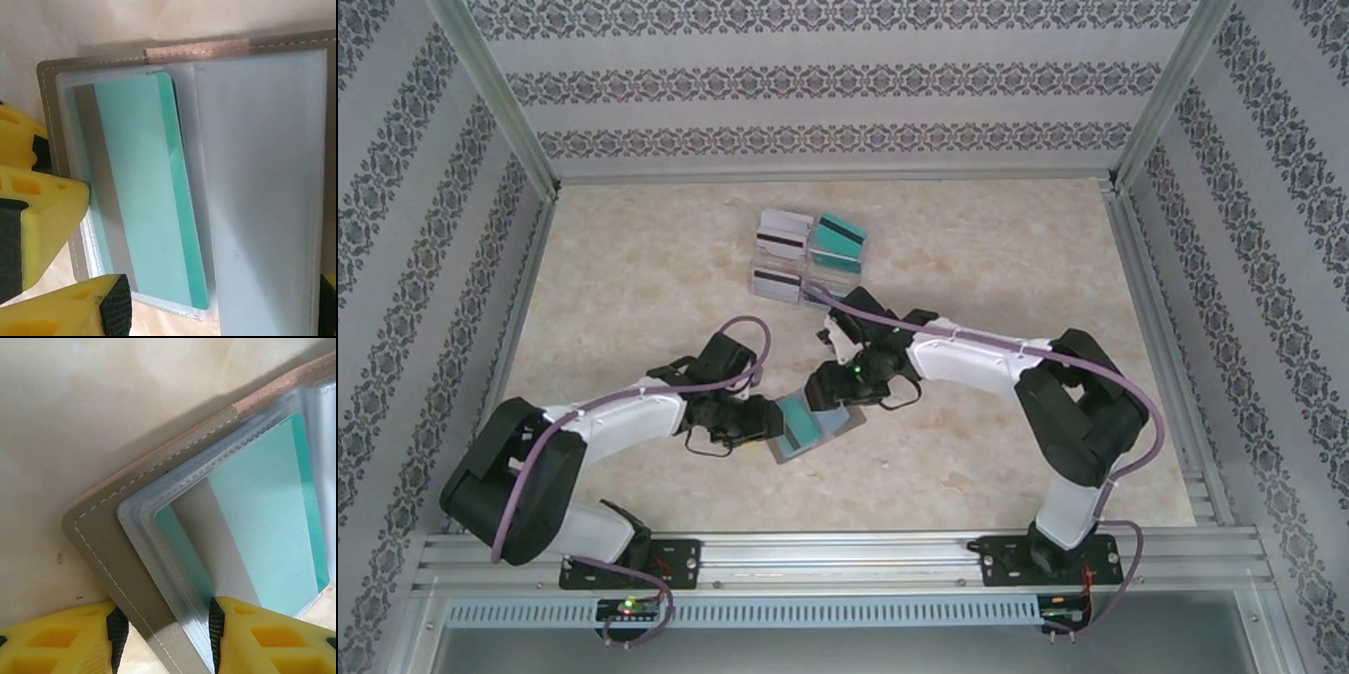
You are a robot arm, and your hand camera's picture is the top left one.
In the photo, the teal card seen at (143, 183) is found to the left of the gripper.
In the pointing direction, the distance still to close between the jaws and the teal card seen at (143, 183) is 0.05 m.
